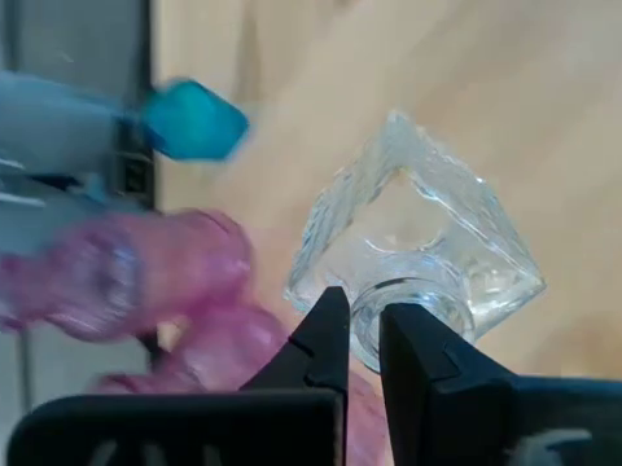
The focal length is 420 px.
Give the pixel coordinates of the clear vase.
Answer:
(416, 246)

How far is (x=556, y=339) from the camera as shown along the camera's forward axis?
0.199 meters

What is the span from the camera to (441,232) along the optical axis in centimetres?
12.0

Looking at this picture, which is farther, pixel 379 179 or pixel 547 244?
pixel 547 244

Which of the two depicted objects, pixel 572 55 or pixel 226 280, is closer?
pixel 572 55

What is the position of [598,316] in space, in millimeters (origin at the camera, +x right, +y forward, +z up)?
(134, 191, -39)

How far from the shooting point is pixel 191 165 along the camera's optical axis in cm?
45.7

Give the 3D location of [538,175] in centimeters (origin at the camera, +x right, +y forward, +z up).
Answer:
(11.0, 19.9, 2.8)

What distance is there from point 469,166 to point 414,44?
7.1cm

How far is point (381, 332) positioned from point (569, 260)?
0.509ft

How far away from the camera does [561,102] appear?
0.194 m

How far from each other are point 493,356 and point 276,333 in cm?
11.4

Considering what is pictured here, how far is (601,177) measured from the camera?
0.619ft

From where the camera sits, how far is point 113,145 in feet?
1.445

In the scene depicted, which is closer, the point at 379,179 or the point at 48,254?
the point at 379,179

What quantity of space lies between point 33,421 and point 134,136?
465mm

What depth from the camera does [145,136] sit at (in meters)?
0.371

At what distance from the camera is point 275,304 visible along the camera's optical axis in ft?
0.842
